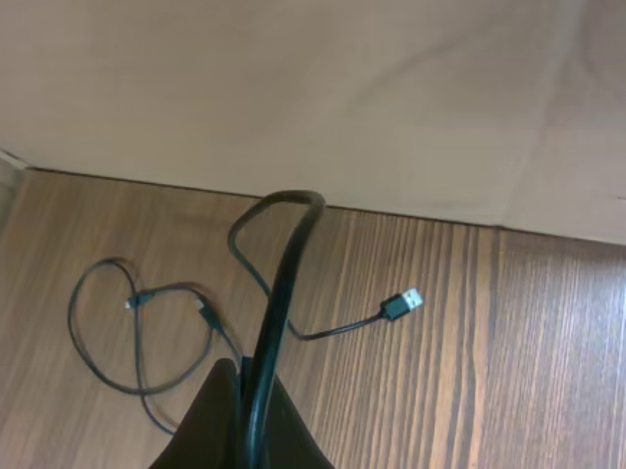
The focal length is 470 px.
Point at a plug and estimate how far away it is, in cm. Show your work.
Location: (403, 302)
Opposite edges: (383, 312), (421, 295)
Apparent size = sqrt((421 - 383)^2 + (312 - 295)^2) = 42 px
Actual size: about 4.1 cm
Distance from the camera = focal length * actual size / apparent size = 470 * 4.1 / 42 = 45.9 cm
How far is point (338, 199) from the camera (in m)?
0.503
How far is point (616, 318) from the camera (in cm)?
40.2
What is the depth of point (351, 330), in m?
0.475
